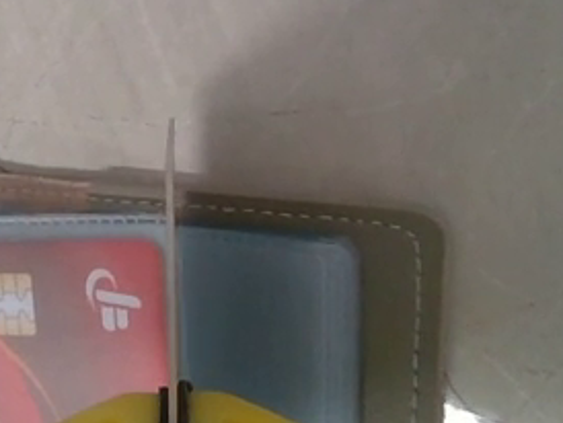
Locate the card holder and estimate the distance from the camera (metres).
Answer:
[401, 317], 0.129 metres

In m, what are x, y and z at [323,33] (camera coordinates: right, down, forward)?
(0.006, -0.027, 0.123)

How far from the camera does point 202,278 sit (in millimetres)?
134

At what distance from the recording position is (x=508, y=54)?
117 mm

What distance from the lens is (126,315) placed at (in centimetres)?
13.3

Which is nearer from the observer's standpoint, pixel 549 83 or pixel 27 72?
pixel 549 83

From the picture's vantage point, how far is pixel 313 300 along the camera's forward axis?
0.131 meters

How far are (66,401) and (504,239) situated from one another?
7.6 centimetres

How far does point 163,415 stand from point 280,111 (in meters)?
0.058

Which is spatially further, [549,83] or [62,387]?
[62,387]

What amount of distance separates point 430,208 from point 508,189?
0.036 feet

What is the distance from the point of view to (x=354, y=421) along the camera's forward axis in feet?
0.437

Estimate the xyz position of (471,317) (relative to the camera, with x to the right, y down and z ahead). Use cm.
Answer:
(2.7, 1.5, 12.6)

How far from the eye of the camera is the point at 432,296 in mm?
127

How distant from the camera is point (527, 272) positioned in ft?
0.402

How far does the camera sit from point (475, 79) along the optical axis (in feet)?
0.389

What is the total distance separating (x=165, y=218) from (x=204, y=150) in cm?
1.3
